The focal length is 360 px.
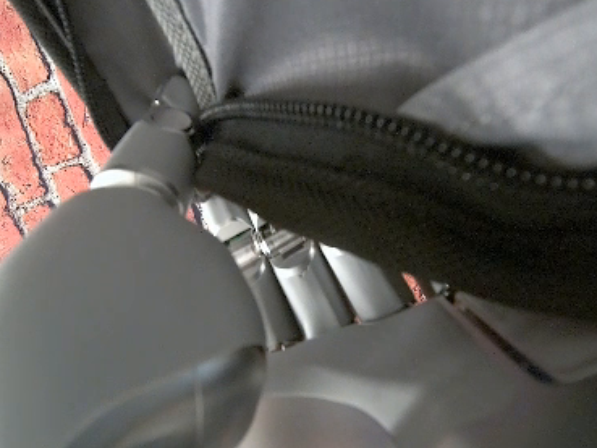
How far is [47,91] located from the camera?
517mm

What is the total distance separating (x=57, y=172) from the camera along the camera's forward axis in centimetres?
52.6

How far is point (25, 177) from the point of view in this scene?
52.8 cm

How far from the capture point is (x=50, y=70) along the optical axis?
0.51m
